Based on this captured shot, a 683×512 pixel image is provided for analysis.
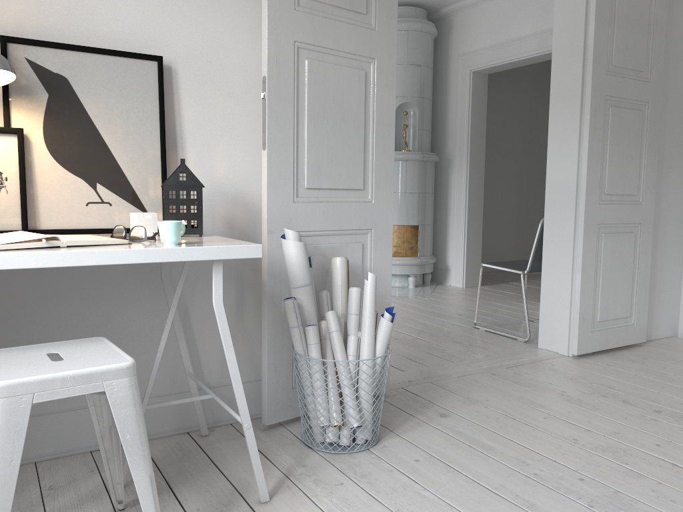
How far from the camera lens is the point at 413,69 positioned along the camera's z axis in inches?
225

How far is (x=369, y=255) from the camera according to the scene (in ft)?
8.41

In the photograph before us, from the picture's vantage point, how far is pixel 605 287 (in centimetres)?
345

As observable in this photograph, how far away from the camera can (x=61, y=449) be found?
6.76 feet

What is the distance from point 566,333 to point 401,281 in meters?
2.60

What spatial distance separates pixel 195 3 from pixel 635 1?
2.56 m

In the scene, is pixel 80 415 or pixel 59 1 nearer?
pixel 59 1

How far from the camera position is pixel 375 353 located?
2236 millimetres

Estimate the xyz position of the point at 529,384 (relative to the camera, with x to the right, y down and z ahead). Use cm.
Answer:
(93, 64, 292)

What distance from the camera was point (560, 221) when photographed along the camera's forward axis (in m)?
3.44

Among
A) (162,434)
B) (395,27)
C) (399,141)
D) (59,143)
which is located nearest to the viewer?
(59,143)

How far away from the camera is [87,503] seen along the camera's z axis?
1.75m

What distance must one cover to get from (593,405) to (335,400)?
1264mm

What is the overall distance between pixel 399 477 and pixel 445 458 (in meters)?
0.23

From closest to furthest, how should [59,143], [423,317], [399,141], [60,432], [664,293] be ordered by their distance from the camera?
[59,143] → [60,432] → [664,293] → [423,317] → [399,141]

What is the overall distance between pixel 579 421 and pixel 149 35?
2.24m

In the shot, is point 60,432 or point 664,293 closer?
point 60,432

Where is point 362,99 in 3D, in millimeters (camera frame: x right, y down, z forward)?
(87, -644, 2458)

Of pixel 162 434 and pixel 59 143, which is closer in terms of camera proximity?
pixel 59 143

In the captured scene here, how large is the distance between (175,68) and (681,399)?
2617 mm

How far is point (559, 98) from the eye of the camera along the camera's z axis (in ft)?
11.2

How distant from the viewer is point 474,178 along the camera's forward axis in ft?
19.4

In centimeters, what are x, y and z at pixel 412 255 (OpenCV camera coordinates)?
(70, 1, 584)
